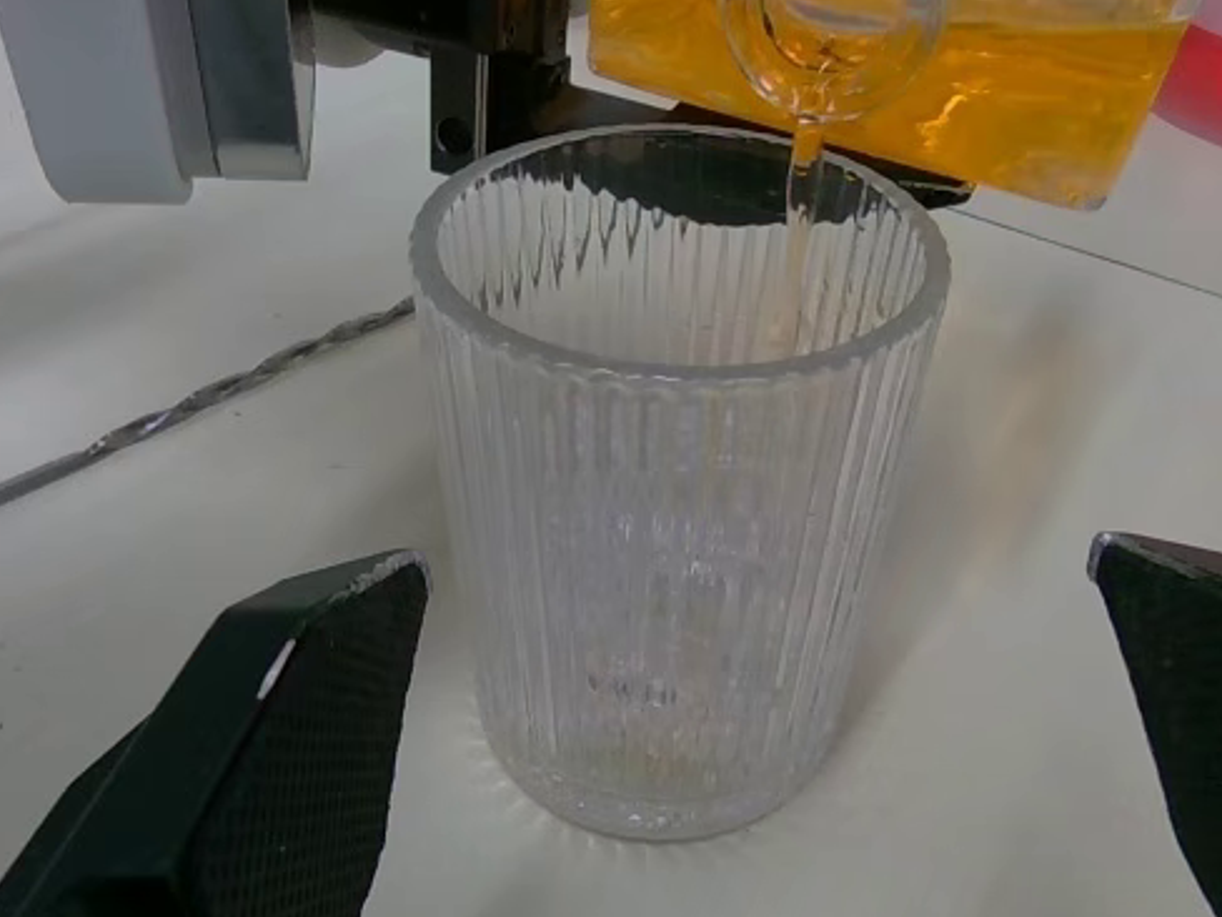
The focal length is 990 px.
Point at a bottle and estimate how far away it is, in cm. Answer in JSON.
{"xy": [1020, 28], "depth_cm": 13.6}
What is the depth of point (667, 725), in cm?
14.2
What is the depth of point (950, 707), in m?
0.185
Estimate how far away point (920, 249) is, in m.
0.125
